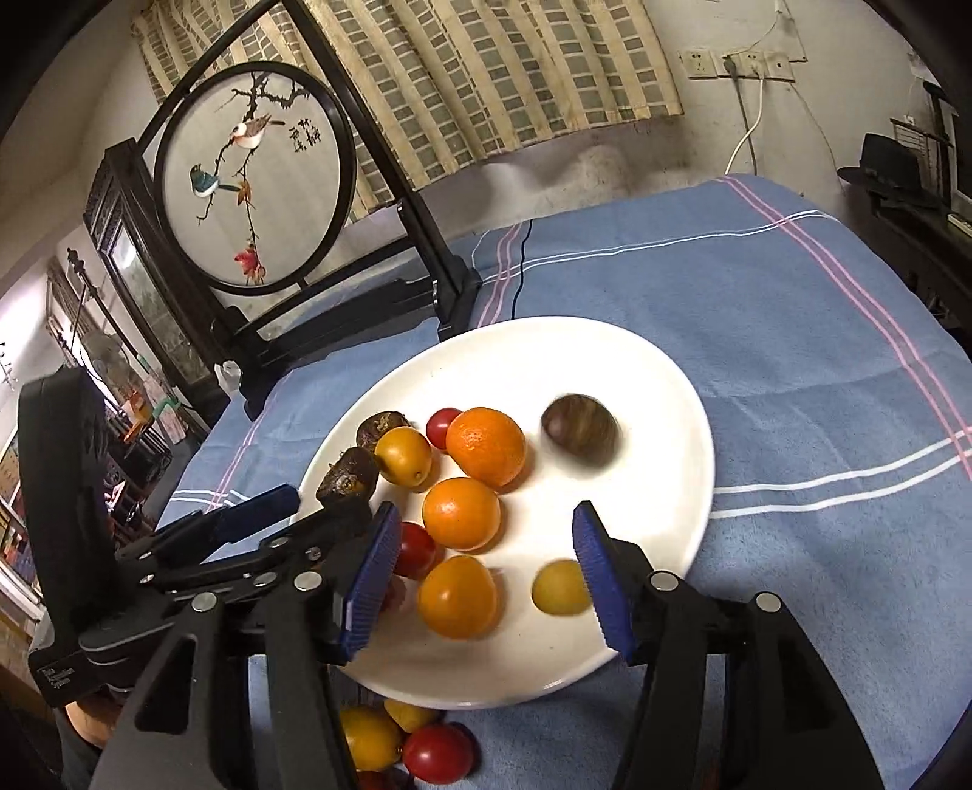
Which direction, right or left, would a robot push the plate seen at column 653, row 498 to get it to the red tomato seen at column 437, row 418?
[A] right
[B] left
B
Is the orange seen at column 487, row 445 more than 83 millimeters in width?
[A] Yes
[B] No
B
The orange seen at column 487, row 445 is the target. Which way does the plate seen at column 653, row 498 have to move in the image to reach it, right or left?
[A] left
[B] right
A
Measured from the camera, is the plate seen at column 653, row 498 closer or farther than the red tomato seen at column 437, row 418?
[A] farther
[B] closer
B
